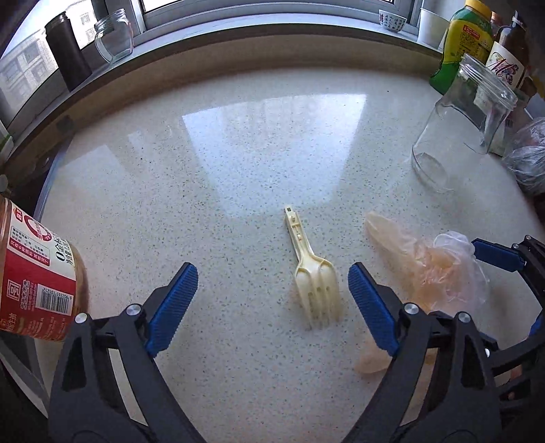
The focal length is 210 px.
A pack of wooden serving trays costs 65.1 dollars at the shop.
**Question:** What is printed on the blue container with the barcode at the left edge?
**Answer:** That container is red, not blue.

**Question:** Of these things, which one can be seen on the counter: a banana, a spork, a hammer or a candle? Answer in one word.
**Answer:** Spork

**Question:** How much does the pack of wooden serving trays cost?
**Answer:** 65.1 dollars

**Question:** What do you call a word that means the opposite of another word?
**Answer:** An antonym

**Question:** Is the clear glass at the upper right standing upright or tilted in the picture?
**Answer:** The clear glass looks tilted in the picture.

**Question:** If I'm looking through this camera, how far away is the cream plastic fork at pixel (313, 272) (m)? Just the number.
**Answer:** 0.111

